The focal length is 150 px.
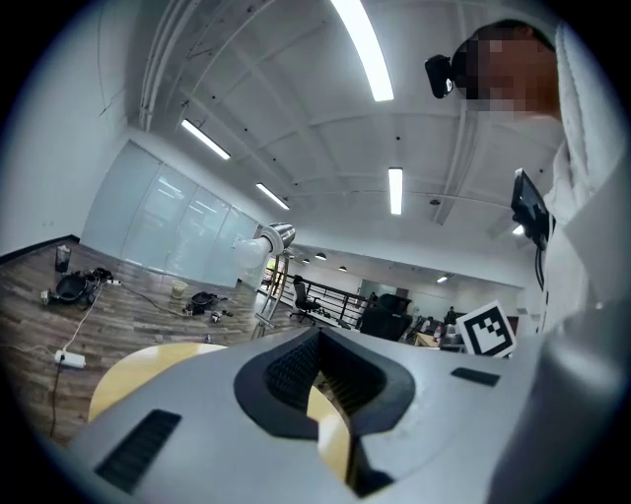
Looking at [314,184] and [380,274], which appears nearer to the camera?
[314,184]

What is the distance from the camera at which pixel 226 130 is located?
250.4 centimetres

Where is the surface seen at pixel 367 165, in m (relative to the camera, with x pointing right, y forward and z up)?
(1.100, 2.959, 1.963)

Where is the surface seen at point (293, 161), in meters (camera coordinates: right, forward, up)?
(-0.669, 3.600, 2.464)

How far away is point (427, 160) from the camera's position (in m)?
2.163

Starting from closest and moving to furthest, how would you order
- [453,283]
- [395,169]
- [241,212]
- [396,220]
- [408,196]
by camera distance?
[395,169]
[408,196]
[396,220]
[241,212]
[453,283]

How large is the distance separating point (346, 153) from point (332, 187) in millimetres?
1251

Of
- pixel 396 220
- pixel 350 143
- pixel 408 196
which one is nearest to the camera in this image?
pixel 350 143

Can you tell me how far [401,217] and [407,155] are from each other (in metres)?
1.885

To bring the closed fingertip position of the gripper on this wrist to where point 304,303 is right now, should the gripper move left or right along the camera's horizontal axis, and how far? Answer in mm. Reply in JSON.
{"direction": "left", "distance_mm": 360}

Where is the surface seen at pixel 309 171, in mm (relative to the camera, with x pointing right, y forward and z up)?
(-252, 3815, 2268)

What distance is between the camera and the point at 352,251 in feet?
13.779

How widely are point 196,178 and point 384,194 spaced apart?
501.8 cm

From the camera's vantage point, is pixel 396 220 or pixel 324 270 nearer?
pixel 396 220

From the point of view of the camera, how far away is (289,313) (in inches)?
152.12

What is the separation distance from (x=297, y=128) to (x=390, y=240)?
349.2 centimetres

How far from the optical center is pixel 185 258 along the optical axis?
316.0 centimetres

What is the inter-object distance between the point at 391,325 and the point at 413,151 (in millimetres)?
2918

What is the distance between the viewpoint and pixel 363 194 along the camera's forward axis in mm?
3941

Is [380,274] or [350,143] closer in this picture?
[350,143]

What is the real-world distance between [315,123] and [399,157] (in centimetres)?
174.5

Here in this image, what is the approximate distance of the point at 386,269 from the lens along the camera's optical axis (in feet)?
17.523

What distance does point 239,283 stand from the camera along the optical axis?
214.58 inches

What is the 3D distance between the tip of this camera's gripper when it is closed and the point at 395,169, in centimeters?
237.8

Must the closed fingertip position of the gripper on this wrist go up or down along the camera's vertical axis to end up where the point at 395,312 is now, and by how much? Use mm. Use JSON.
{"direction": "down", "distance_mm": 473}

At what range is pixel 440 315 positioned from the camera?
15.742 feet

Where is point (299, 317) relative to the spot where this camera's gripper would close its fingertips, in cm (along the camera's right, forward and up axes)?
(-51.3, 364.2, -167.2)
